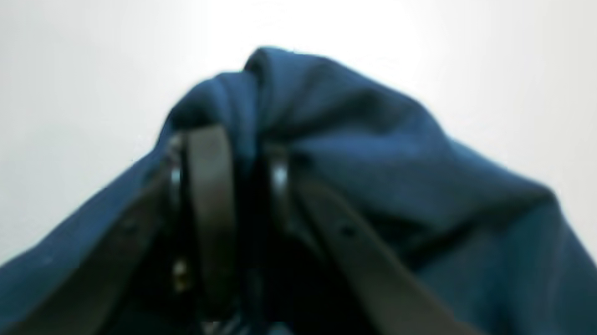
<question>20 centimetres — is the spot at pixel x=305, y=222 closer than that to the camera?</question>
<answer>yes</answer>
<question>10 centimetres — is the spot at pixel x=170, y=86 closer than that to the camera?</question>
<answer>no</answer>
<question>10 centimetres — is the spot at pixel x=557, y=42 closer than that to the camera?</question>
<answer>no</answer>
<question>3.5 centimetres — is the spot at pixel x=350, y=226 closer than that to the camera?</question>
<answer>no</answer>
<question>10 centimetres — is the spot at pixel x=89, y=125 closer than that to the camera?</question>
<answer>no</answer>
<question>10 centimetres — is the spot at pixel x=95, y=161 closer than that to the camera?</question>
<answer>no</answer>
